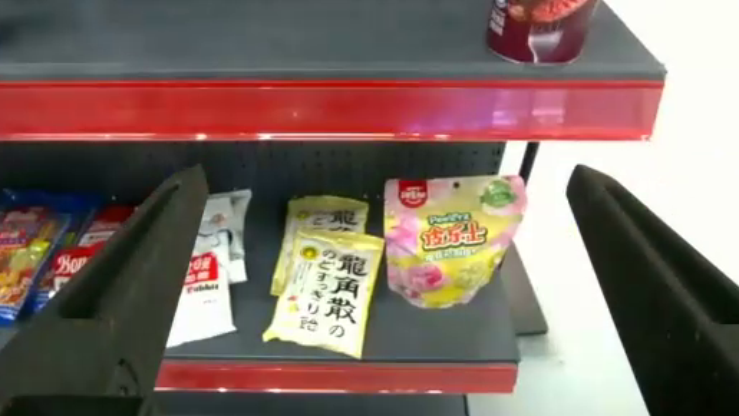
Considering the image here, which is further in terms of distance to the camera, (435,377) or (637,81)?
(435,377)

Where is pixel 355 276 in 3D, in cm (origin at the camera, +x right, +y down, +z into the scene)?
(-2.0, 9.9, 68.4)

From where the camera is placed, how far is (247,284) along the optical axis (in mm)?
691

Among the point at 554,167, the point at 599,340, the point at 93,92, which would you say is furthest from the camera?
the point at 554,167

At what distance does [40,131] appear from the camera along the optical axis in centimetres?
31.4

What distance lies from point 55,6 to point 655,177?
177.1 centimetres

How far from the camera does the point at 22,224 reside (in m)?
0.728

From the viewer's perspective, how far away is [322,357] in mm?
615

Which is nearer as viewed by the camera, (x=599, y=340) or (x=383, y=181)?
(x=383, y=181)

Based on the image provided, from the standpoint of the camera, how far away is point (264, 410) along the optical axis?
3.139ft

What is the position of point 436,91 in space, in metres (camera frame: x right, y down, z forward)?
(0.044, -0.076, 0.308)

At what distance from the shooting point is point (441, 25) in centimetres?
36.1

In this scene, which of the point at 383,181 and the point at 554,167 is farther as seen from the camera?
the point at 554,167

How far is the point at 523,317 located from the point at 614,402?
0.860ft

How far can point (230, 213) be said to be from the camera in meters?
0.721

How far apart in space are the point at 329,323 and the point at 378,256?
0.133m

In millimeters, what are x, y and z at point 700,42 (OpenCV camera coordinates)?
(1521, -763, 2220)

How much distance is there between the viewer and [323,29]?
0.359 m

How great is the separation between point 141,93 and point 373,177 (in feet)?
1.670

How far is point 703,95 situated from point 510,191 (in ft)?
6.182

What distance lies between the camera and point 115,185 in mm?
789

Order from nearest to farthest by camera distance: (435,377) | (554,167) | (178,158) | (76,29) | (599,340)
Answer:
(76,29), (435,377), (178,158), (599,340), (554,167)
